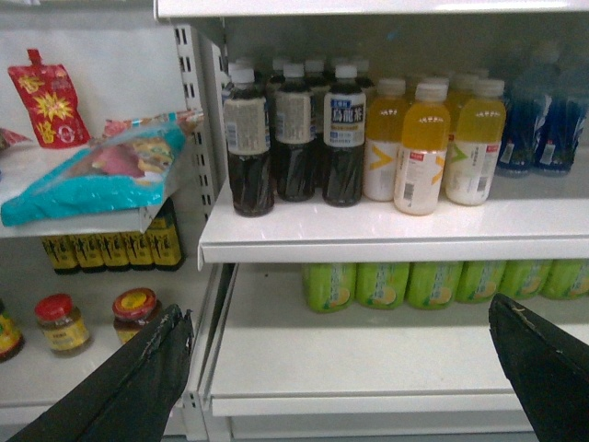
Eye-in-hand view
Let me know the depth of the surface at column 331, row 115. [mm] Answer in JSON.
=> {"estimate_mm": 537}
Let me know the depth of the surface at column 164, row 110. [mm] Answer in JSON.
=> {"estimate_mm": 766}
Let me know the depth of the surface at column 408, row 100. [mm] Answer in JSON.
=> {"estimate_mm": 548}
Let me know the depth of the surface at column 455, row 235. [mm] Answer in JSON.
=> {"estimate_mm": 525}
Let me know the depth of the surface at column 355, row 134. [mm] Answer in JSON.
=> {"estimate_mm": 548}
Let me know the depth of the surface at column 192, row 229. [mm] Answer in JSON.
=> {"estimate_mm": 907}
